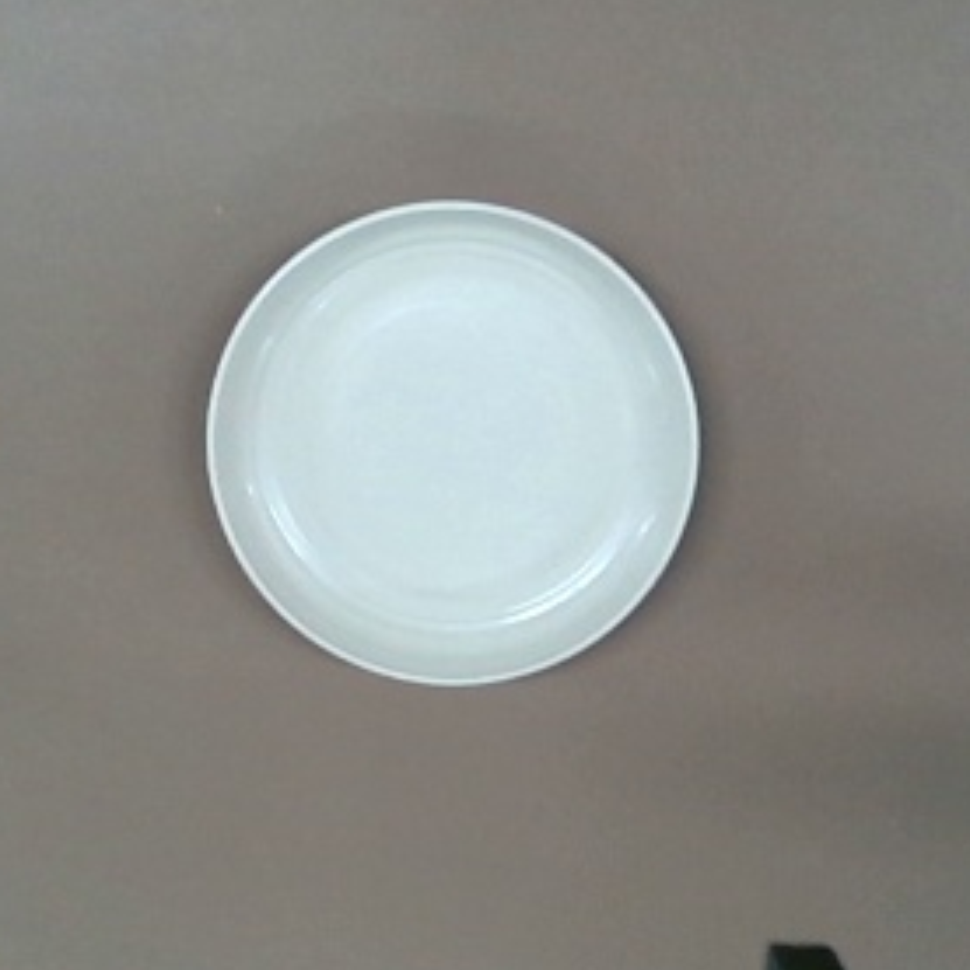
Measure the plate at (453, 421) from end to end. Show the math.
Actual size ≈ 19.8 cm
Endpoints: (208, 444), (695, 444)
Apparent size = 695 - 208 = 487 px
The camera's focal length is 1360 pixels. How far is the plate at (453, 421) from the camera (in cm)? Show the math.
Distance = focal length * actual size / apparent size = 1360 * 19.8 / 487 = 55.3 cm
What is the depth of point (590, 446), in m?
0.56
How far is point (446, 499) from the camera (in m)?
0.57
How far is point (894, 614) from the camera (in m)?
0.57
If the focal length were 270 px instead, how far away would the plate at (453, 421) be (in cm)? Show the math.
Distance = focal length * actual size / apparent size = 270 * 19.8 / 487 = 11.0 cm
